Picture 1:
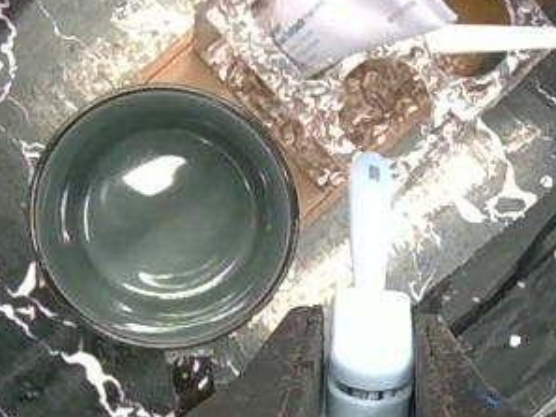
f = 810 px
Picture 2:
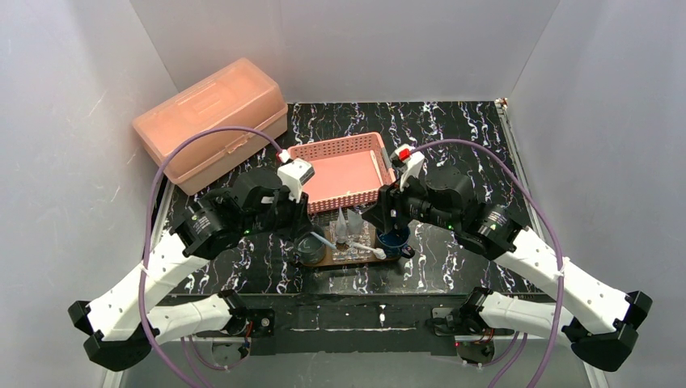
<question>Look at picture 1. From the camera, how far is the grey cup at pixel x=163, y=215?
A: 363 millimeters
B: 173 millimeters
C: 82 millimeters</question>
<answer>A: 363 millimeters</answer>
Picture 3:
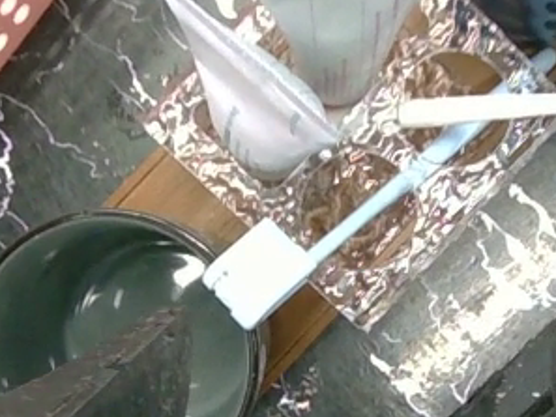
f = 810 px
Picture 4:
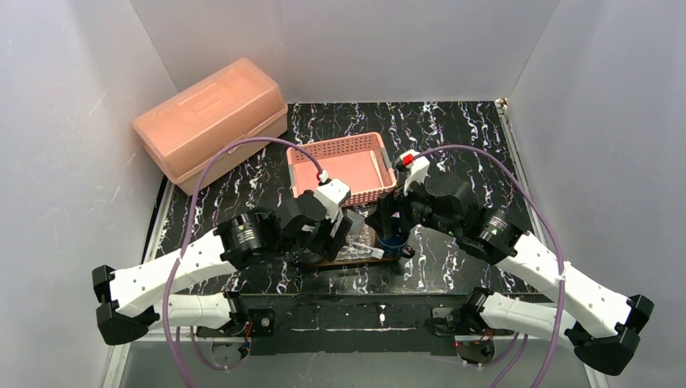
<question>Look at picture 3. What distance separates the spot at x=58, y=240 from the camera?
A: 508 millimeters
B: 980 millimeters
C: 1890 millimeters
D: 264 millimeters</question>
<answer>D: 264 millimeters</answer>
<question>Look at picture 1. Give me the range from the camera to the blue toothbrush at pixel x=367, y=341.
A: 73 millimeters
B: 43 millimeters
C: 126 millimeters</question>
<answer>C: 126 millimeters</answer>
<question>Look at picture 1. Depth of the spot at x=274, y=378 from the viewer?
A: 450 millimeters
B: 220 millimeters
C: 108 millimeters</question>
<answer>C: 108 millimeters</answer>
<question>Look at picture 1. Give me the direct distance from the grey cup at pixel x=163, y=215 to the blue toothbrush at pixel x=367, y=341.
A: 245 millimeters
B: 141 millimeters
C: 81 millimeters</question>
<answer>A: 245 millimeters</answer>
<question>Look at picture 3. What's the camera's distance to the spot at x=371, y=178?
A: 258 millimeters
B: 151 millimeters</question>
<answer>A: 258 millimeters</answer>
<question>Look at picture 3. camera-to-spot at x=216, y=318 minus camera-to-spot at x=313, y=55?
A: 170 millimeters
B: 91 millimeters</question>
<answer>B: 91 millimeters</answer>
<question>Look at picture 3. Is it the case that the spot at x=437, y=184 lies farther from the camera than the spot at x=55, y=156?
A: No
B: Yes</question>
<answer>A: No</answer>
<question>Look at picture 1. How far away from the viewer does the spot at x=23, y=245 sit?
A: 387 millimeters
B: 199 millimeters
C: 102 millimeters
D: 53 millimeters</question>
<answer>A: 387 millimeters</answer>
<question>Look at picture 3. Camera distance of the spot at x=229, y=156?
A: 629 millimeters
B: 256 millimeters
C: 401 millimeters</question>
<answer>B: 256 millimeters</answer>
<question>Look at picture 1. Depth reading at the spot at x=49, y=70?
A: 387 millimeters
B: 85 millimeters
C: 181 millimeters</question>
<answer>A: 387 millimeters</answer>
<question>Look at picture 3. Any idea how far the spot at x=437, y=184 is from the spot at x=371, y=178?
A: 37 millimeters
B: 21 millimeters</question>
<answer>B: 21 millimeters</answer>
